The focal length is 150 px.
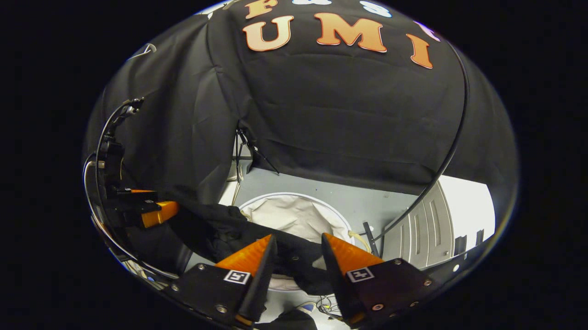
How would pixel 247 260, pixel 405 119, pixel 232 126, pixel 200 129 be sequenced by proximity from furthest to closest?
pixel 232 126
pixel 200 129
pixel 405 119
pixel 247 260

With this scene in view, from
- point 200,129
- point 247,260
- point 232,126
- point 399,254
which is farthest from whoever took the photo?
point 232,126

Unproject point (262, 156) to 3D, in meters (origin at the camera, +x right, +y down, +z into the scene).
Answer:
(-0.209, -0.089, 0.936)

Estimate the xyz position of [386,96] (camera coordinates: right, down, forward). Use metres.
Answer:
(0.467, -0.418, 0.552)

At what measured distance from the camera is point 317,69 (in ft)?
1.879

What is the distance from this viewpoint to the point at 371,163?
2.686ft

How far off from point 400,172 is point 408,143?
0.775 ft

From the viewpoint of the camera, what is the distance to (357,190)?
3.090 feet

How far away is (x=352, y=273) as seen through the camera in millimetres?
63

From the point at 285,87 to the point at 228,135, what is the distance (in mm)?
469

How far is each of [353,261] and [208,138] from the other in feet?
2.996

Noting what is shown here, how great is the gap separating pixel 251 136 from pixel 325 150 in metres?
0.468

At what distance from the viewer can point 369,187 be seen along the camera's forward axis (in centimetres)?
93.1

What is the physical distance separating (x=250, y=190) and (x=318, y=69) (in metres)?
0.918

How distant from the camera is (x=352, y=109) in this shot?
0.659 meters

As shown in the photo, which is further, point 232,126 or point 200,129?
point 232,126

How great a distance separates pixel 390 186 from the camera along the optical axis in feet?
2.879

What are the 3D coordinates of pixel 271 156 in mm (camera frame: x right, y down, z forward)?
(-161, -97, 996)

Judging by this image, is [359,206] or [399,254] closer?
[399,254]

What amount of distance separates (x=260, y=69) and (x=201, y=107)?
420mm

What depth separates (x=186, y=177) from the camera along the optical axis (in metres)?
0.698

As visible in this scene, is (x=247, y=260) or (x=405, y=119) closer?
(x=247, y=260)

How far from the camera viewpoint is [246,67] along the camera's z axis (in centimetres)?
63.2
